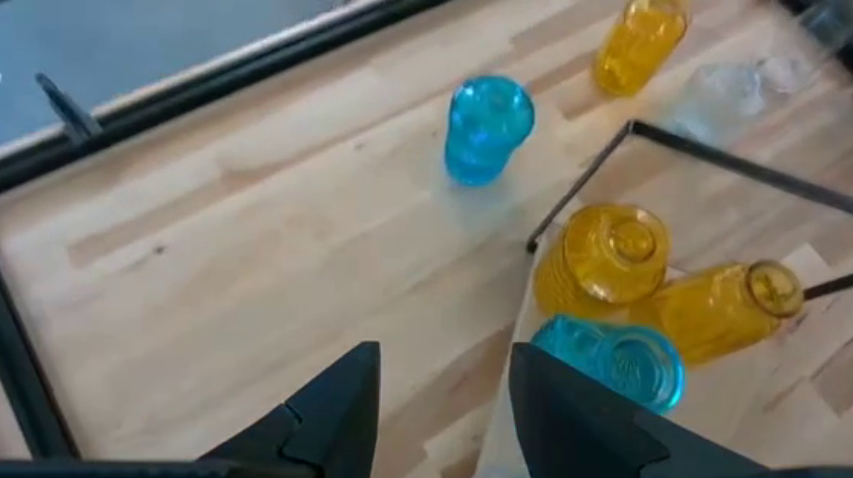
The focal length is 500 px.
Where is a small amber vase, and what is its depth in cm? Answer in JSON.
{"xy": [717, 310], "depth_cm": 30.6}
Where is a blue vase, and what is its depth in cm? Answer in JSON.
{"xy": [492, 113], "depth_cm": 38.6}
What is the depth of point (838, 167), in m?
0.516
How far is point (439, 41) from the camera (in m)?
0.513
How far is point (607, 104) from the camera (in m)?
0.510
